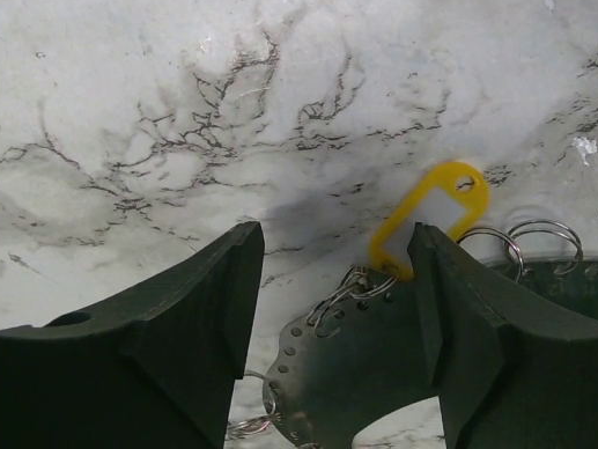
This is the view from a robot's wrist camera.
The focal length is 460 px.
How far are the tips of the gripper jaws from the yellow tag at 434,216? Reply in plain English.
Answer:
3.3 centimetres from the fingertips.
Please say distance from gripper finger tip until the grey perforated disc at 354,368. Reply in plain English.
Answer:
I'd put it at 6.1 centimetres.
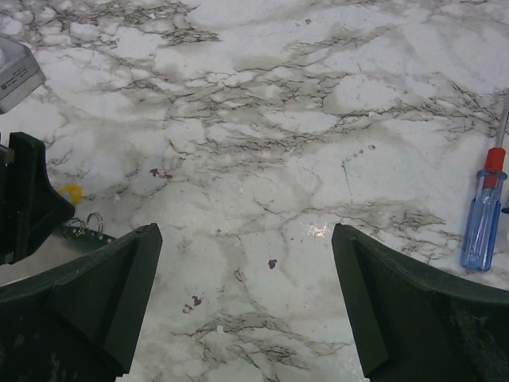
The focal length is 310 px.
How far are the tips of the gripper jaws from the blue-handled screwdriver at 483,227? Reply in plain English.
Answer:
24.9 centimetres from the fingertips.
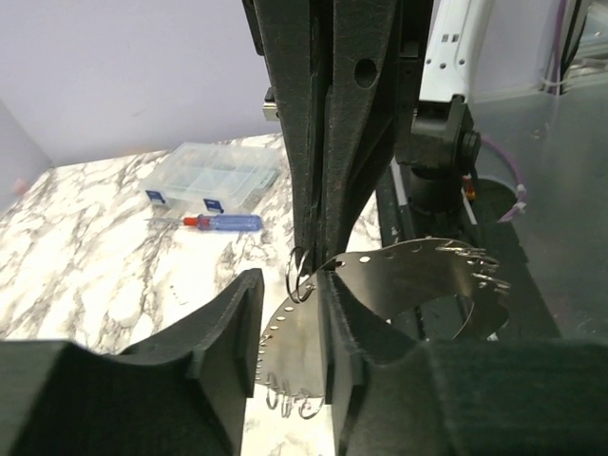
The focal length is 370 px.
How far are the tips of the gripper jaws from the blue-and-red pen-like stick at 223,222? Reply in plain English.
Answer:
40.6 centimetres from the fingertips.
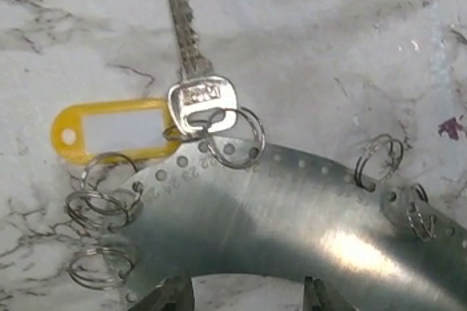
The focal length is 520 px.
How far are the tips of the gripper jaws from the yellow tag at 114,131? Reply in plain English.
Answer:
8.8 centimetres from the fingertips.
